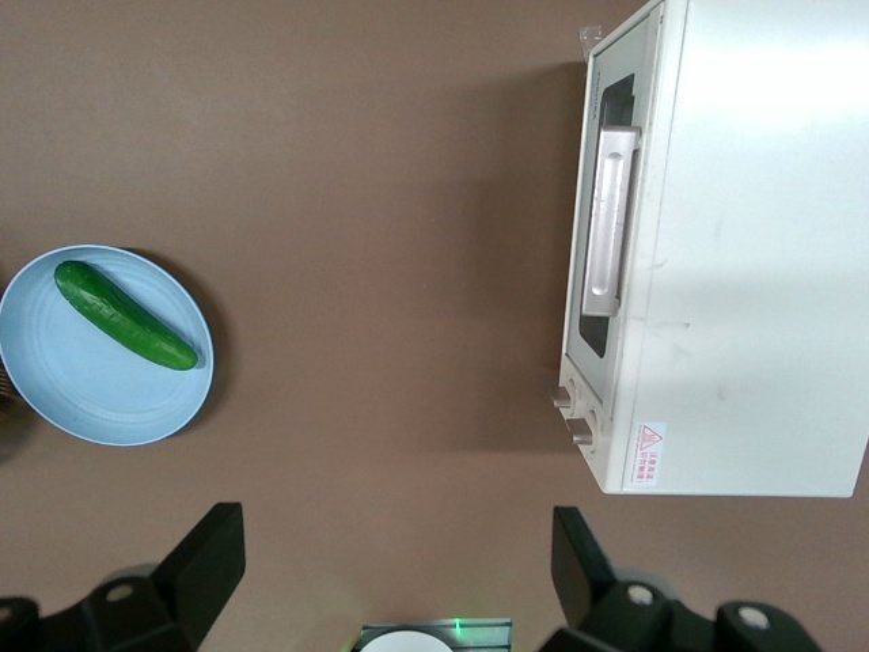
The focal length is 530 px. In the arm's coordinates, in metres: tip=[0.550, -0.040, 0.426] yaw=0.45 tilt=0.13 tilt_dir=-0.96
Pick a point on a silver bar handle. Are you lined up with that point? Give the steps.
Silver bar handle: pixel (617, 141)
Going straight down, the gripper lands at: (424, 276)
Offset right in the picture ≈ 0.137 m
Offset up in the picture ≈ 0.120 m
Picture right, in the arm's axes = (cos(yaw), sin(yaw)) = (cos(0.45), sin(0.45)) = (0.900, 0.435)
Picture up, in the arm's axes = (-sin(yaw), cos(yaw)) = (-0.435, 0.900)
Move = offset right × picture right + offset up × picture up = 0.137 × (0.900, 0.435) + 0.120 × (-0.435, 0.900) = (0.071, 0.168) m
Target = tip + move = (0.550, -0.040) + (0.071, 0.168) = (0.621, 0.128) m
Length of the move = √(0.071² + 0.168²) = 0.182 m
Lined up (within 0.02 m)? 0.182 ≥ 0.02, so no
